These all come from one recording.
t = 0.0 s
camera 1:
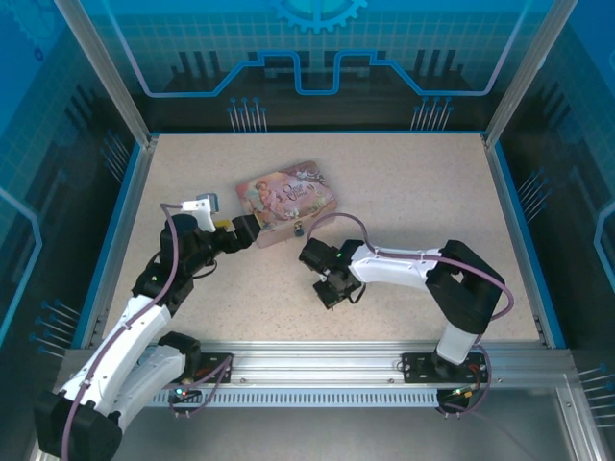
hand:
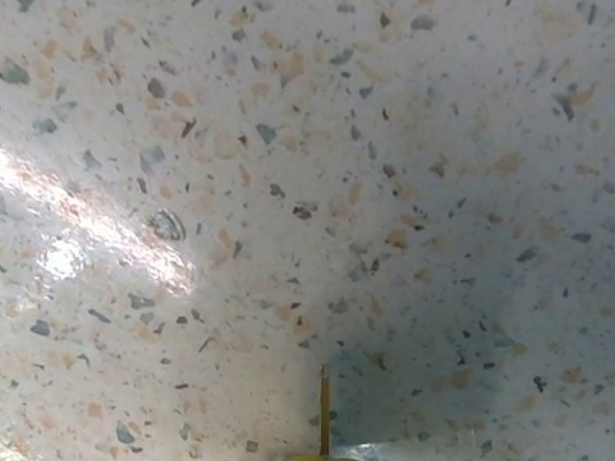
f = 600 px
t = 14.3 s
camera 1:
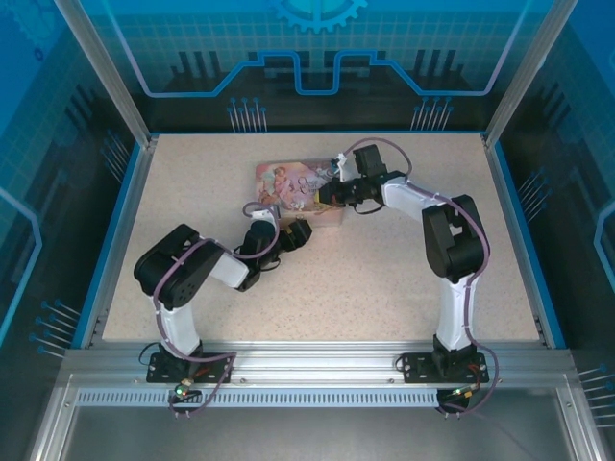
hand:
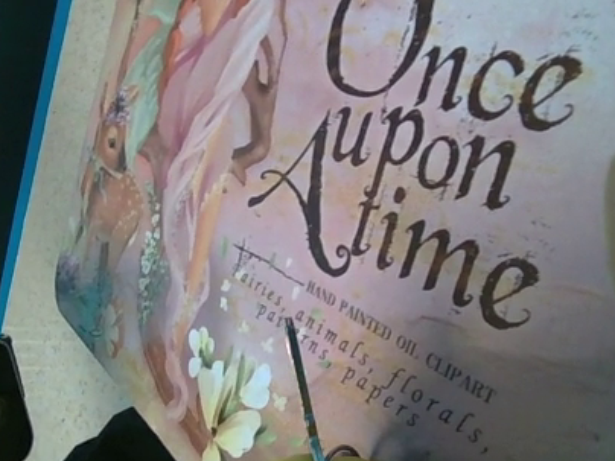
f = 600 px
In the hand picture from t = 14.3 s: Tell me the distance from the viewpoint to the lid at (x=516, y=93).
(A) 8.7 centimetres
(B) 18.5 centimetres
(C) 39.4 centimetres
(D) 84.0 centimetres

(A) 8.7 centimetres

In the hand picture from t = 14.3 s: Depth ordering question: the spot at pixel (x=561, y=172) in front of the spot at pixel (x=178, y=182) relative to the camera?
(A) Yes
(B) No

(A) Yes

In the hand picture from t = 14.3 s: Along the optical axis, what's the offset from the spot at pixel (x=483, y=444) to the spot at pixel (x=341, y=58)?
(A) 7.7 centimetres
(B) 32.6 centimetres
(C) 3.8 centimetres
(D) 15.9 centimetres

(C) 3.8 centimetres

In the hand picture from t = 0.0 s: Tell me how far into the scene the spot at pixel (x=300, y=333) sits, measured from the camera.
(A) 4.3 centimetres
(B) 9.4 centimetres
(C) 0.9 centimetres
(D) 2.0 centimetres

(B) 9.4 centimetres

